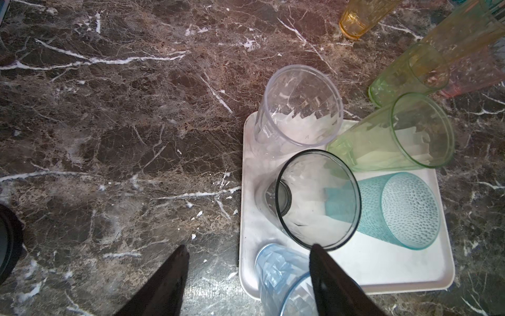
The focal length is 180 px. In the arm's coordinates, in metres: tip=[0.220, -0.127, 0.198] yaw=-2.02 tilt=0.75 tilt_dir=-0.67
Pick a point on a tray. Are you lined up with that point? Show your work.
Tray: pixel (388, 268)
Where the gripper would land if lowered vertically: (223, 220)
Gap right in the image ≈ 0.282 m
Gap up in the image ≈ -0.076 m
Image right, in the arm's axes = (cos(yaw), sin(yaw)) = (cos(-2.02), sin(-2.02)) = (-0.434, -0.901)
Image up, in the arm's axes = (-sin(yaw), cos(yaw)) = (0.901, -0.434)
Move = gap right × image right + gap up × image up = 0.282 × (-0.434, -0.901) + (-0.076) × (0.901, -0.434) = (-0.191, -0.221) m
New position = tip + move = (0.220, -0.127) + (-0.191, -0.221) = (0.029, -0.348) m
Distance to move = √((-0.191)² + (-0.221)²) = 0.292 m
Lined up (within 0.02 m)? 0.292 ≥ 0.02, so no
